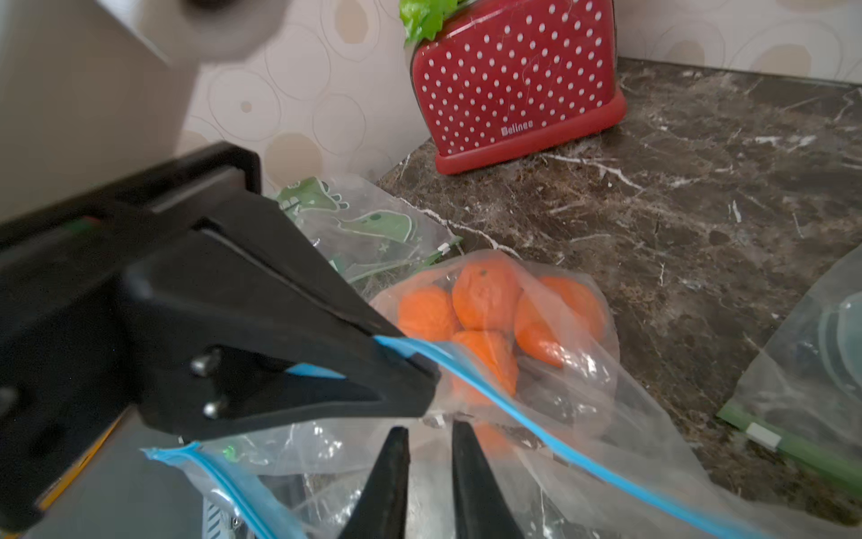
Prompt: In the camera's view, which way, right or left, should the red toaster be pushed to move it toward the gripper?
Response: Left.

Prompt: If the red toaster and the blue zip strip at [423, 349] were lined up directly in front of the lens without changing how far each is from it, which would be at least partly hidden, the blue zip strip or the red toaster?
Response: The red toaster.

